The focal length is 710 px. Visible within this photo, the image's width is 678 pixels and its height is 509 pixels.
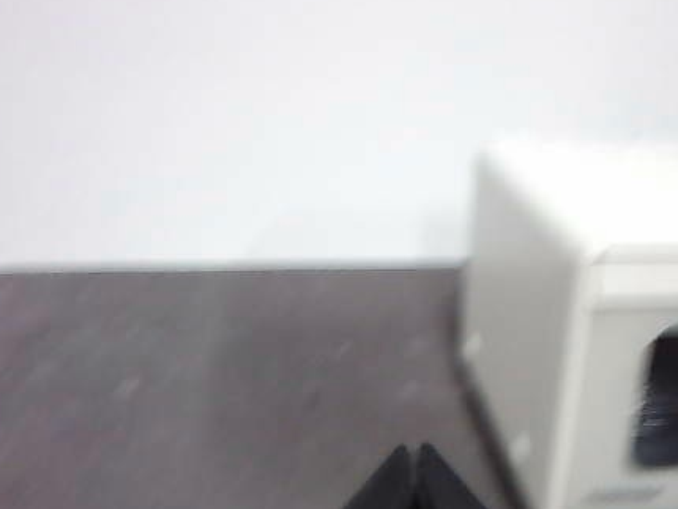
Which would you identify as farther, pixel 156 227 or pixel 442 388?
pixel 156 227

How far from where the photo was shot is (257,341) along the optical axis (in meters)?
0.63

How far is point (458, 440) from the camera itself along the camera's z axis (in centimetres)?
49.5

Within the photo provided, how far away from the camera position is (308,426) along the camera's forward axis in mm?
512

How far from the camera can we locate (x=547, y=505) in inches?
14.43

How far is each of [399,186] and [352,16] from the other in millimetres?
175

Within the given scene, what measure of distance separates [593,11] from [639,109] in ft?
0.38

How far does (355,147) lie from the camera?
738 mm

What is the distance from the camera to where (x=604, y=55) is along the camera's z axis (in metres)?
0.71

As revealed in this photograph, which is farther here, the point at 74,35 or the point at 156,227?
the point at 156,227

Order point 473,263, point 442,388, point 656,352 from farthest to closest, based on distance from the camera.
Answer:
point 442,388, point 473,263, point 656,352

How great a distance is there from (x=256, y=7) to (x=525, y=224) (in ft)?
1.33

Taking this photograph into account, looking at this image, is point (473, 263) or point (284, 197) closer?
point (473, 263)

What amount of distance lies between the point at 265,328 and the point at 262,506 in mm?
233

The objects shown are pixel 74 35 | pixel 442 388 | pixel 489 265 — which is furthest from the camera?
pixel 74 35

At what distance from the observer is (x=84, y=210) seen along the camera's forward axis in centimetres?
75.0

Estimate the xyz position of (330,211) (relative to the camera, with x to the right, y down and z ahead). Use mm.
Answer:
(-9, -45, 766)

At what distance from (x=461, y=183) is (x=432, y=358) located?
23.6 cm

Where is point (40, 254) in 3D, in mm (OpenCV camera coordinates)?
(-300, 1, 766)

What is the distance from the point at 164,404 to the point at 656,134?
56.7 cm

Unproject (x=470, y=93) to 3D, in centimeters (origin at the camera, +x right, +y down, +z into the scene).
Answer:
(13.2, -16.1, 71.8)

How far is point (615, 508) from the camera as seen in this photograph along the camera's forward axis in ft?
1.21

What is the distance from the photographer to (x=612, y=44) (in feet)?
2.31
